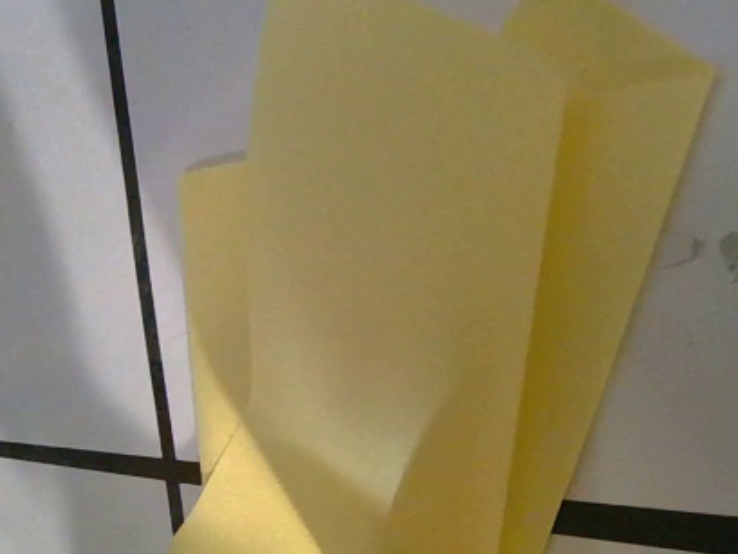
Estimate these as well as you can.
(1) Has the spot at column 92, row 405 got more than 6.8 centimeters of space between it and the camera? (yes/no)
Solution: Yes
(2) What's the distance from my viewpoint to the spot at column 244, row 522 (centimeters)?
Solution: ~10.4 centimeters
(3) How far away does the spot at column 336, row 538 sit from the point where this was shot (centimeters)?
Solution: ~9.1 centimeters
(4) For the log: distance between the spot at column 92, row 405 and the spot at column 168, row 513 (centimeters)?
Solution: ~2.7 centimeters
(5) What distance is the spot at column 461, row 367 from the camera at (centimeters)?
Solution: ~7.7 centimeters
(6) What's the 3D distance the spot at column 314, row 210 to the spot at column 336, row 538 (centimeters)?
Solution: ~4.3 centimeters
